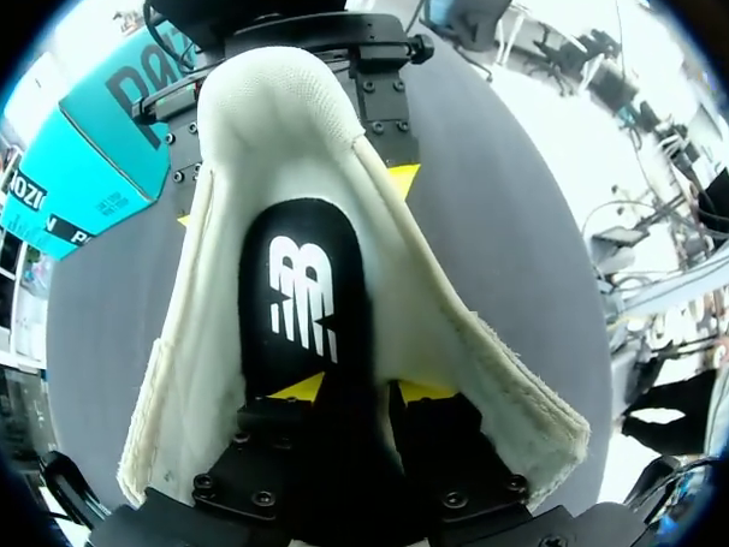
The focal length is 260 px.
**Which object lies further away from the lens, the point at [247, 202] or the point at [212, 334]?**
the point at [247, 202]

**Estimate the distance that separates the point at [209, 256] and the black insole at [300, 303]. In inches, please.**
2.0 inches

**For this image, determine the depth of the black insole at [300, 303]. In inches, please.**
4.6 inches

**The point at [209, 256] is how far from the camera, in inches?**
3.0 inches

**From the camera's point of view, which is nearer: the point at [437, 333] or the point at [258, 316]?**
the point at [437, 333]

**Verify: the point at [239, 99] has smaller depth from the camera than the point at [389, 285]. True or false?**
true

